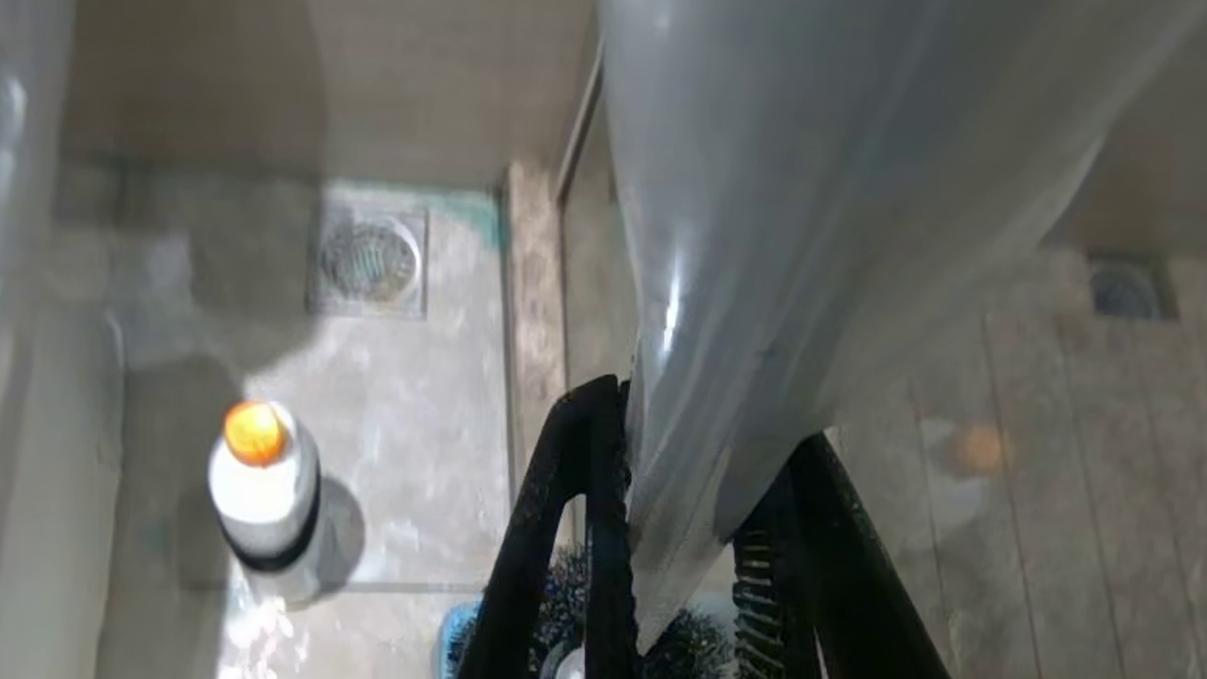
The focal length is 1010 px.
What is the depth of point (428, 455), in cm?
83.4
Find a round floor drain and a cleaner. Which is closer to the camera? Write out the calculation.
Round floor drain: at (370, 263), depth ≈ 88.4 cm
Cleaner: at (267, 453), depth ≈ 53.6 cm
Compare the depths: 53.6 < 88.4
Closer to the camera: cleaner
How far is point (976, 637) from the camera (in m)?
0.863
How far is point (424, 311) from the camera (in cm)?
87.8
